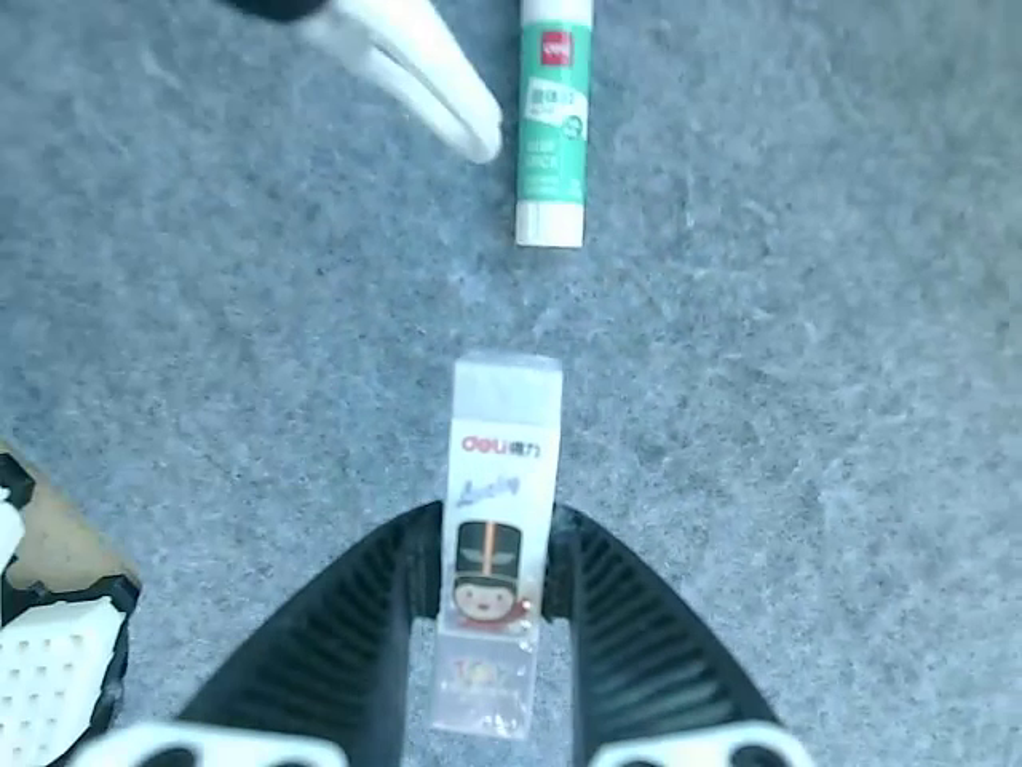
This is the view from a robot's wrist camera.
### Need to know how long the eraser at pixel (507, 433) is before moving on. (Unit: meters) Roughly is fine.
0.07 m

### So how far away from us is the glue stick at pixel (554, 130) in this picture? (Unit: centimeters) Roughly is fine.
21 cm

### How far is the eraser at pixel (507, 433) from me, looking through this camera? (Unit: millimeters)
116 mm

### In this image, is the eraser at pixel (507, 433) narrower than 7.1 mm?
No

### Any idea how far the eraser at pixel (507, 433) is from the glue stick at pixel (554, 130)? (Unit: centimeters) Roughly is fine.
12 cm

